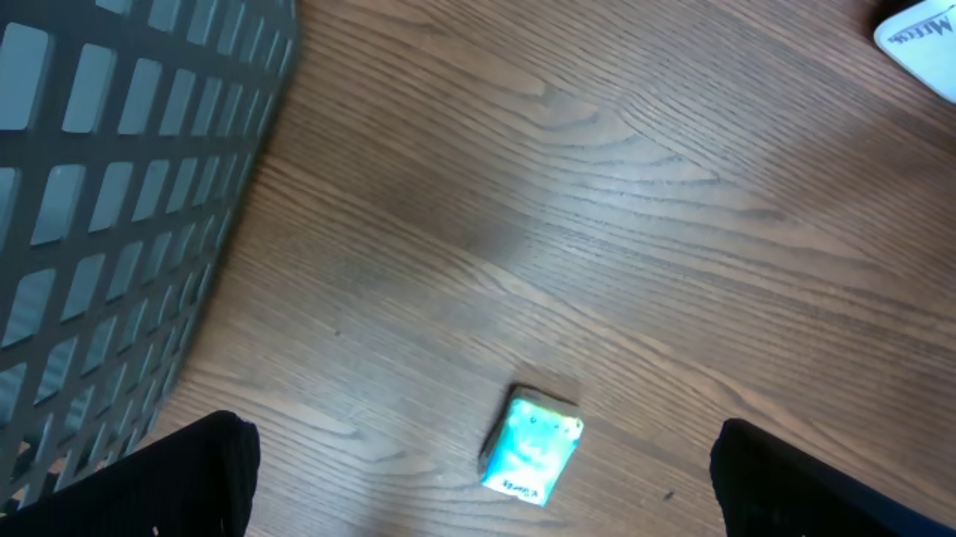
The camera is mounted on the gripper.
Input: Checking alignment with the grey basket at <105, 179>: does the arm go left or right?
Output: It's left for the grey basket at <105, 179>.
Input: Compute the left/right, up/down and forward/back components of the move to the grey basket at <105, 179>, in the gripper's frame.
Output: The gripper should go 0.126 m left, 0.028 m up and 0.087 m forward.
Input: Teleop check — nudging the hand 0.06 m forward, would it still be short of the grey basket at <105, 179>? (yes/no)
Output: yes
